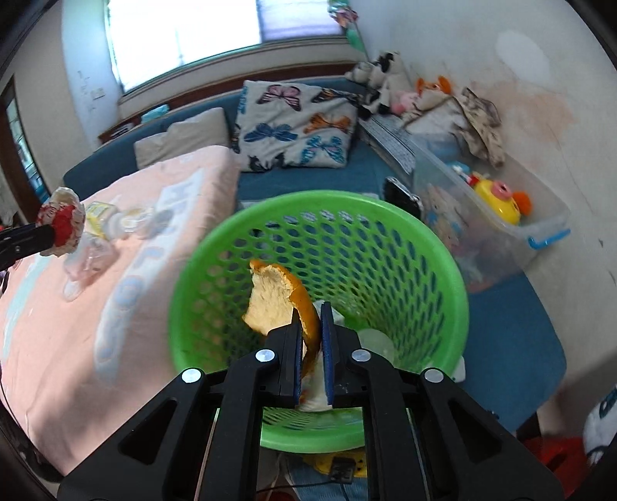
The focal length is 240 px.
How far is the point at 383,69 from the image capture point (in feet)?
2.734

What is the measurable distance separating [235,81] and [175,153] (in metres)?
0.609

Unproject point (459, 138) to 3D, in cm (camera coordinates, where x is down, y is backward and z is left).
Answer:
(-34.6, -57.9, -46.7)

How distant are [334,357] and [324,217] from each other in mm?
229

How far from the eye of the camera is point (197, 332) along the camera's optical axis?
0.197 meters

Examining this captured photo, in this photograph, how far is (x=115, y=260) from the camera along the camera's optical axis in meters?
0.267

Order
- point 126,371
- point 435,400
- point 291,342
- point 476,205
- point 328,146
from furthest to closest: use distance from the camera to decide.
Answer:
point 328,146 > point 476,205 > point 126,371 > point 291,342 > point 435,400

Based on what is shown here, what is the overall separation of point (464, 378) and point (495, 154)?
58.3cm

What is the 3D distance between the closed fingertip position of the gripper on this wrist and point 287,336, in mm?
37

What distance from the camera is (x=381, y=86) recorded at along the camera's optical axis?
919 mm

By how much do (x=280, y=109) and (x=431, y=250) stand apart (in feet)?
3.373

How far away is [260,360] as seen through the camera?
76mm

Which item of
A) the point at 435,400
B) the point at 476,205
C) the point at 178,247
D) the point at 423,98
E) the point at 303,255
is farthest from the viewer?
the point at 423,98

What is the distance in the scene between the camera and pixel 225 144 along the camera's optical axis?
3.564 ft

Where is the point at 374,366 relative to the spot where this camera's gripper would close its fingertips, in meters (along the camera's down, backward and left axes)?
(0.004, 0.057, -0.020)

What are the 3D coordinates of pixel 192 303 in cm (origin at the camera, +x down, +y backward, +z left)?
(5.4, -20.7, 11.6)

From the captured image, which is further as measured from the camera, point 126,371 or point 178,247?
point 178,247

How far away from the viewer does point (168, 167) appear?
1.557 ft

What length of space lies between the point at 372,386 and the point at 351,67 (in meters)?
1.650

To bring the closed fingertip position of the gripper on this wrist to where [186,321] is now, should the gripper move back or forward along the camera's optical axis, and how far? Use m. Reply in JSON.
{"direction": "forward", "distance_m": 0.061}

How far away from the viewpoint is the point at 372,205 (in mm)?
263

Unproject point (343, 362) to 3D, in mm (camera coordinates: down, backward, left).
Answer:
(41, -79, -12)

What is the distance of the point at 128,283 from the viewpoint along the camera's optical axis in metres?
0.236

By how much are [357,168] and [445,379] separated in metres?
0.985

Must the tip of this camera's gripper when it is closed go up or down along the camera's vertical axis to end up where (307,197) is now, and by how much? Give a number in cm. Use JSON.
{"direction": "up", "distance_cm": 9.8}

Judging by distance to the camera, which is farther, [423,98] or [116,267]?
[423,98]
